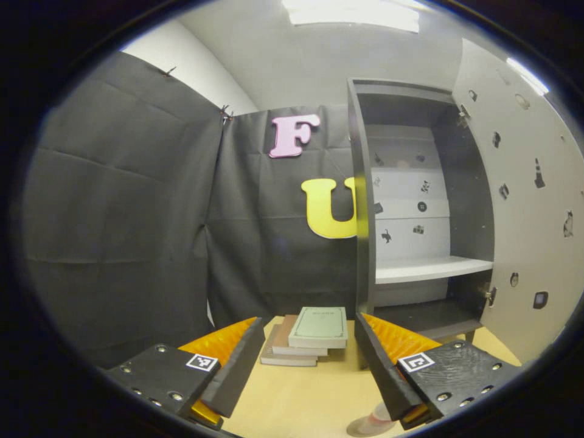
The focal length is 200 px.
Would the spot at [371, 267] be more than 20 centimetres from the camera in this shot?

yes

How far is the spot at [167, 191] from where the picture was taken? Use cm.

about 78.2 centimetres

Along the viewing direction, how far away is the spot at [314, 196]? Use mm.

about 950 millimetres

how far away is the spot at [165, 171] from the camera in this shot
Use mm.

about 769 millimetres

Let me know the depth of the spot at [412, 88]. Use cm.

about 40.9 centimetres

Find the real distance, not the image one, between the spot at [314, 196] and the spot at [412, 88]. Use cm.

about 71.4 centimetres

